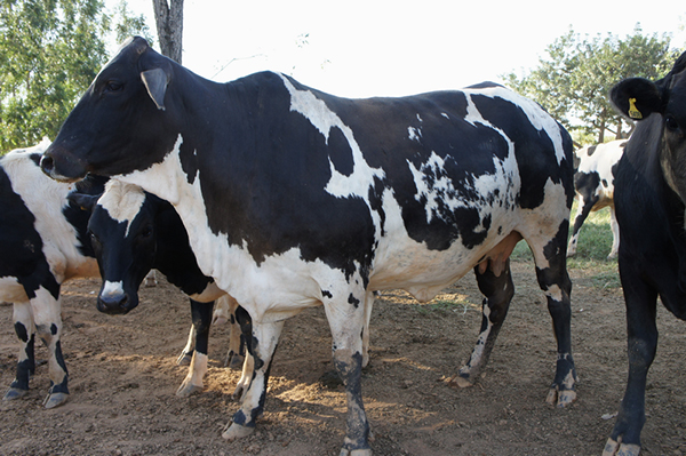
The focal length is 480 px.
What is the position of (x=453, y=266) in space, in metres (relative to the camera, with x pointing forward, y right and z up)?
(3.73, 0.85, -0.30)

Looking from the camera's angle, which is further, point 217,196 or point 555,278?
point 555,278

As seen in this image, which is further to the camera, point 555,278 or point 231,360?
point 231,360

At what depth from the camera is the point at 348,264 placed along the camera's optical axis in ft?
10.1

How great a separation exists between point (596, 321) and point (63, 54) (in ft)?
57.1

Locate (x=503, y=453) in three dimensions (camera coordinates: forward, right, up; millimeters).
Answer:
(3201, 1066, -1494)

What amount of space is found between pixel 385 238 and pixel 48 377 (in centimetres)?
384

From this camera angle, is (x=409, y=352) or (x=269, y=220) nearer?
(x=269, y=220)

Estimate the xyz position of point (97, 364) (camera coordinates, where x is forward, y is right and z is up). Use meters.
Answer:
(5.00, -2.54, -1.41)

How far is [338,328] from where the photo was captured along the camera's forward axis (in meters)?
3.12

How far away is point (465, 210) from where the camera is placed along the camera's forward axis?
11.7 feet

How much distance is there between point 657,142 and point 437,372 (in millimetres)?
2775

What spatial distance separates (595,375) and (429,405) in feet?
5.46

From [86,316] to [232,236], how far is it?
178 inches

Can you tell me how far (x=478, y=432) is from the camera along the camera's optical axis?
348 cm

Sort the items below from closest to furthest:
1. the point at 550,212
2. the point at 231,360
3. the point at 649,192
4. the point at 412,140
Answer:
the point at 649,192, the point at 412,140, the point at 550,212, the point at 231,360

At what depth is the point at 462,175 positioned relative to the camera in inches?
143

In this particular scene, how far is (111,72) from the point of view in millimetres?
2979

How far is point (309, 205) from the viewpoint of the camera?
3033mm

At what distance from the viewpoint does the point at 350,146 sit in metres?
3.29

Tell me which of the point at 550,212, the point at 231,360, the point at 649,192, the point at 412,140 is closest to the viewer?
the point at 649,192

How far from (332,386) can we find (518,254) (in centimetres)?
801

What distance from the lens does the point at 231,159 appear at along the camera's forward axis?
3.15 meters
